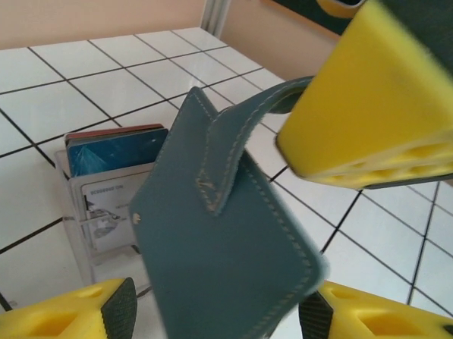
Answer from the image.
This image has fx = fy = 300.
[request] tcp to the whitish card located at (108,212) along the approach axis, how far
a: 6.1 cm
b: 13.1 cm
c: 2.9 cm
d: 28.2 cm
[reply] b
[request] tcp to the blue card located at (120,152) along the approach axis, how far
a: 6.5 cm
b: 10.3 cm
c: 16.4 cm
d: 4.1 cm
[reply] c
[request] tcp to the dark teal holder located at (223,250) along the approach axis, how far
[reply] 1.0 cm
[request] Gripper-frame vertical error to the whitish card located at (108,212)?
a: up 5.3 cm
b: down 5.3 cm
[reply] b
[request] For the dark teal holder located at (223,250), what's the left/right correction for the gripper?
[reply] Right 0.2 cm
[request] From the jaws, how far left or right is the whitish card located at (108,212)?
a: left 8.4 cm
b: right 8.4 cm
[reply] a
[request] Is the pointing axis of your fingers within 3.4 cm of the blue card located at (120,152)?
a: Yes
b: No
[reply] b
